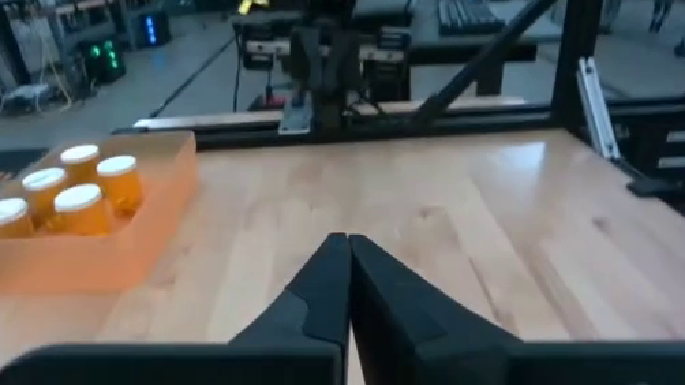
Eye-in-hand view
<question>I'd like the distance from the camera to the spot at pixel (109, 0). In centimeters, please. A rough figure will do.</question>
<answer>405 cm.</answer>
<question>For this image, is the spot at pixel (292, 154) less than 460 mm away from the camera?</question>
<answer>No.</answer>
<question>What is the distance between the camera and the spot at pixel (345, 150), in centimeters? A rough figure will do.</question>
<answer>67 cm.</answer>
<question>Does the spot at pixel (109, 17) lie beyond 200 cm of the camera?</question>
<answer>Yes.</answer>
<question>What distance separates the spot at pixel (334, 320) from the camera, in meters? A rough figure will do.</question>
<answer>0.07 m.</answer>
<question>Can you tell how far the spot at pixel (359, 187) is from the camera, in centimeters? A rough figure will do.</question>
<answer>56 cm.</answer>
